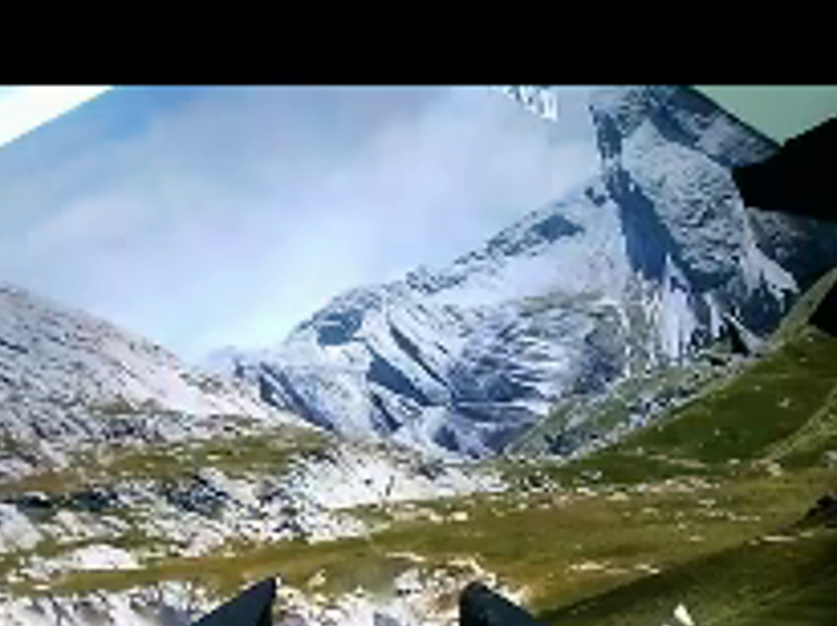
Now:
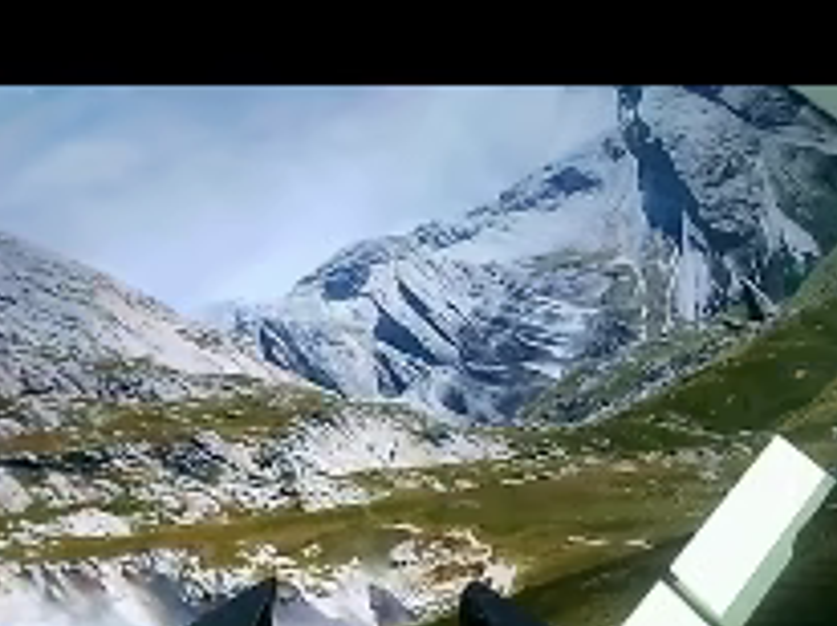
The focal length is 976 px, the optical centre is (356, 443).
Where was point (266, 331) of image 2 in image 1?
[263, 375]
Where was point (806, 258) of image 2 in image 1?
[785, 294]
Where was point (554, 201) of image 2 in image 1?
[540, 246]
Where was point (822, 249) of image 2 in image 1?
[801, 287]
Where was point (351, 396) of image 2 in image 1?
[347, 435]
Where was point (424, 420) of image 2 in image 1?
[419, 456]
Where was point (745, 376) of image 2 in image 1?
[732, 407]
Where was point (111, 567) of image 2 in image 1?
[119, 599]
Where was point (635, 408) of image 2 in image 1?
[623, 441]
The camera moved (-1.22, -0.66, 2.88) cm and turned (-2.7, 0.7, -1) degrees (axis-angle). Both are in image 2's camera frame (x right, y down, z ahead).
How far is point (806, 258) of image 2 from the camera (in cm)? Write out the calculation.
Match in image 1: (785, 294)
Lens distortion: small
With the camera's turn undone = (785, 294) rotated by (2.7, -0.7, 1) degrees = (777, 255)
Parallax in x = 777 - 806 = -29 px
Pixels from centre = 777 - 356 = 421 px
Depth = (focal length × move right - pixels from centre × move ahead) / parallax = (976 × (-1.22) - 421 × 2.88) / (-29) = (-1190.72 - 1212.48) / (-29) = -2403.2 / (-29) = 82.9 cm
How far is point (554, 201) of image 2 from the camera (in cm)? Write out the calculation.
Match in image 1: (540, 246)
Lens distortion: small
With the camera's turn undone = (540, 246) rotated by (2.7, -0.7, 1) degrees = (533, 201)
Parallax in x = 533 - 554 = -21 px
Pixels from centre = 533 - 356 = 177 px
Depth = (focal length × move right - pixels from centre × move ahead) / parallax = (976 × (-1.22) - 177 × 2.88) / (-21) = (-1190.72 - 509.76) / (-21) = -1700.48 / (-21) = 81.0 cm
